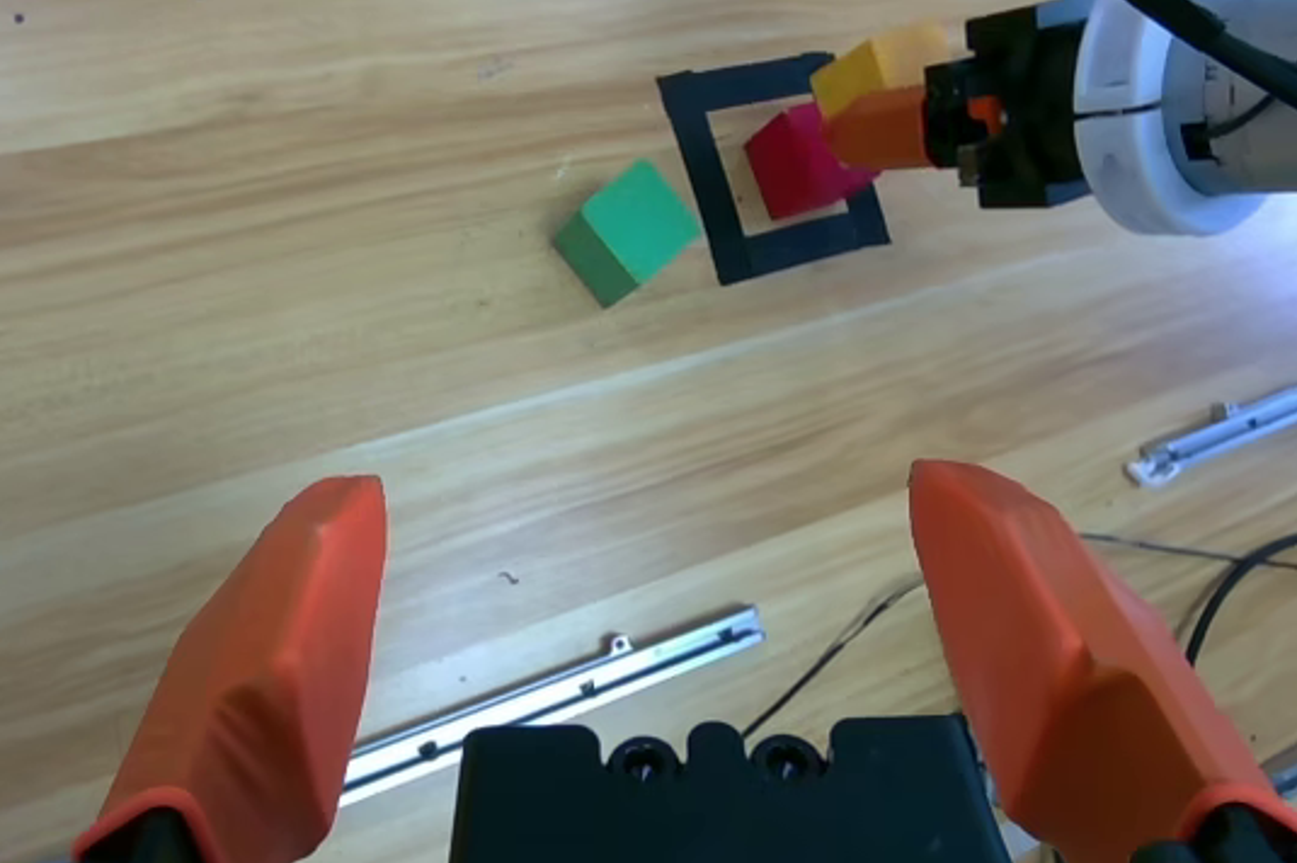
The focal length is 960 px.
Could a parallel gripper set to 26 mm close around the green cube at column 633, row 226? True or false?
false
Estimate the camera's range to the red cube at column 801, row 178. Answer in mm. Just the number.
429
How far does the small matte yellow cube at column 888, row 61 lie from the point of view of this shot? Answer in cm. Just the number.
36.8
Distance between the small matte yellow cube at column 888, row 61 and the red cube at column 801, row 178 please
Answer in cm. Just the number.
7.0
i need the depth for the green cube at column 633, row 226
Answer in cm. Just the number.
38.9
